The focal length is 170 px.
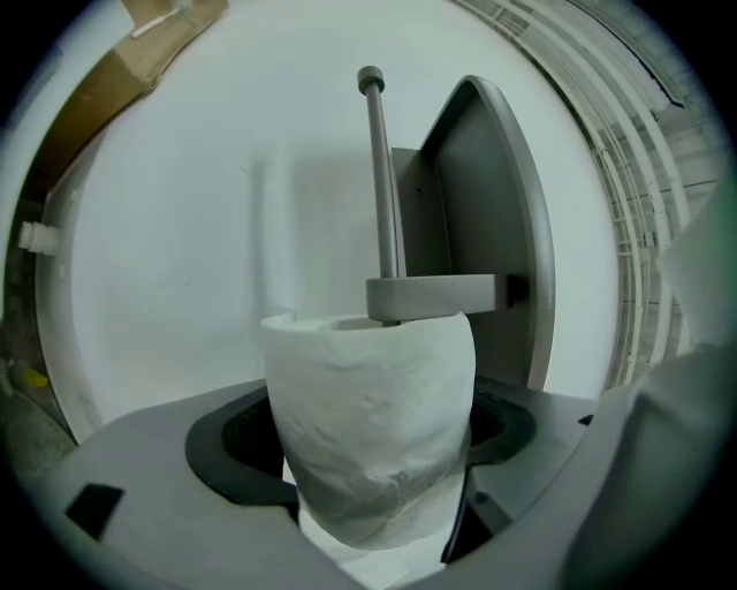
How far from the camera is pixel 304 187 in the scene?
0.509ft

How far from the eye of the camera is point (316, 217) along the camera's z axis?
160 millimetres

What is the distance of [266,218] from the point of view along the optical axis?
14.5cm

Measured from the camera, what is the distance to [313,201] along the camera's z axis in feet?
0.519

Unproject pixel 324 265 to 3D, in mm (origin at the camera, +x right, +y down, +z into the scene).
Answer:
(-43, -27, 163)

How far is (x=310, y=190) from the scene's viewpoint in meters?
0.156

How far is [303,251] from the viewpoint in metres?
0.159

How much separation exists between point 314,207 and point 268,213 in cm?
4.5

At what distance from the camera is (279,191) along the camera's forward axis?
148 mm

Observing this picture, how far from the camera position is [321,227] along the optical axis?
16.1 centimetres

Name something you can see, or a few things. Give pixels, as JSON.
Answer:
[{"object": "full white toilet paper roll", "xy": [369, 391]}, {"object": "bare rod", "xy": [385, 173]}]

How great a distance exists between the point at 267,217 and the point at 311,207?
0.143ft

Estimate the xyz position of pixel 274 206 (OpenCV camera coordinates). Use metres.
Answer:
(-0.092, -0.085, 0.147)
